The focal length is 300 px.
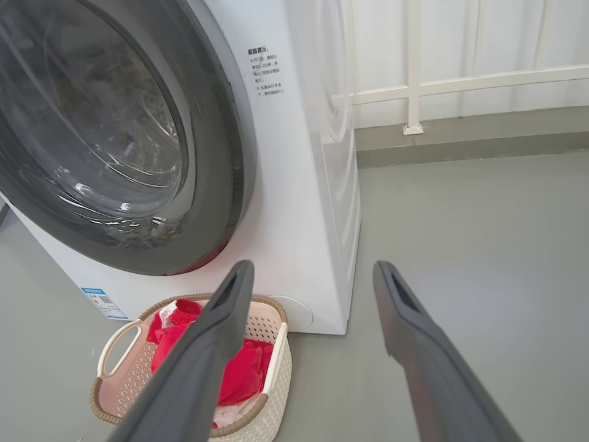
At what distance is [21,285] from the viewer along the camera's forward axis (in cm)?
109.9

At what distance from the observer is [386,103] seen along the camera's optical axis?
4.414 feet

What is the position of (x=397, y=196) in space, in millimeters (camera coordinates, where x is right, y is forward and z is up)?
(357, 1045, 85)

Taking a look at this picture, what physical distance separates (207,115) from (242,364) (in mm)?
388

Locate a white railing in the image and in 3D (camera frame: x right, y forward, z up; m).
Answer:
(494, 77), at (0.741, 1.122, 0.535)

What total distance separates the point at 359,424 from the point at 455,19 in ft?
4.313

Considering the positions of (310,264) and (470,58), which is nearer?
(310,264)

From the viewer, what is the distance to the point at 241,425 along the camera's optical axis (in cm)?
36.2

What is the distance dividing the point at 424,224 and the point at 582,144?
0.707 meters

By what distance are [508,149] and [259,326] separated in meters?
1.095

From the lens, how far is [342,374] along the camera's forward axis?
1.806 feet

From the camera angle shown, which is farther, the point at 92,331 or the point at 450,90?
the point at 450,90

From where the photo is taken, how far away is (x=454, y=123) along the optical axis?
1300mm

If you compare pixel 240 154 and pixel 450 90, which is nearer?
pixel 240 154

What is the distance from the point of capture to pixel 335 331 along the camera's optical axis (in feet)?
1.942

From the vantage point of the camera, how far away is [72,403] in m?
0.622

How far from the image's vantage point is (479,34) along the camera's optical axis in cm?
107.6

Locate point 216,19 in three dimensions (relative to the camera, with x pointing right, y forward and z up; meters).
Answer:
(-0.080, 0.325, 0.207)
